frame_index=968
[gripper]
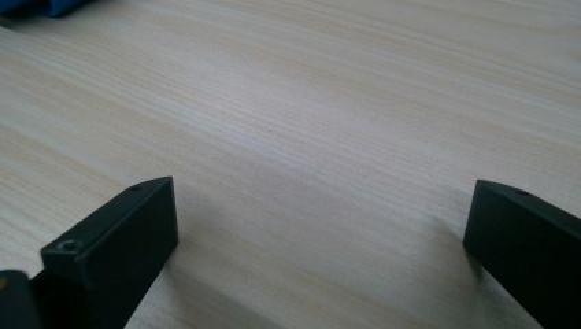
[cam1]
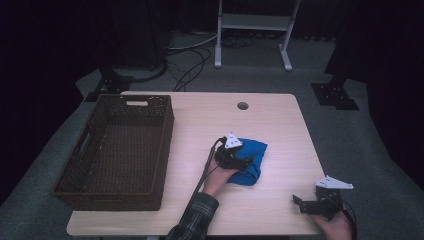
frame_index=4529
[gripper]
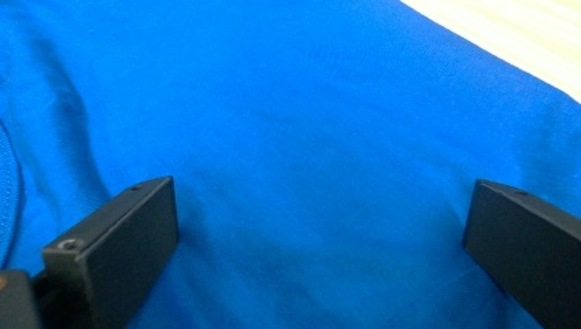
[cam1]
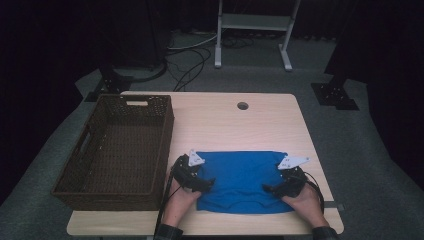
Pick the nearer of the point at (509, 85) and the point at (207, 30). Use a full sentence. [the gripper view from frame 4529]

Measured from the camera, the closer of the point at (509, 85) and the point at (207, 30) is the point at (509, 85).

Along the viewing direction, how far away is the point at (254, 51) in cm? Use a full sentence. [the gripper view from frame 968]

Looking through the camera, the point at (254, 51) is about 13.5cm away.

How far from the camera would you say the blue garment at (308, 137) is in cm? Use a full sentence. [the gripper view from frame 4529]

In camera coordinates, the blue garment at (308, 137) has a depth of 10.5cm.

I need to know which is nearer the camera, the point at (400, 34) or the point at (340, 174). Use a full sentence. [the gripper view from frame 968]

Of the point at (400, 34) and the point at (340, 174), the camera is closer to the point at (340, 174).

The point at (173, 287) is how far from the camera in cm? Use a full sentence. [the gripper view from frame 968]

The distance between the lens and the point at (173, 287) is 9.0cm.

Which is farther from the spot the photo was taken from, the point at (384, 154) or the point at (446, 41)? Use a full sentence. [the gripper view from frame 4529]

Depth comparison of the point at (384, 154) and the point at (446, 41): the farther is the point at (446, 41).

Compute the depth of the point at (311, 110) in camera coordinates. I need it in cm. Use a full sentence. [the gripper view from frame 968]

The point at (311, 110) lies at roughly 12.0cm from the camera.

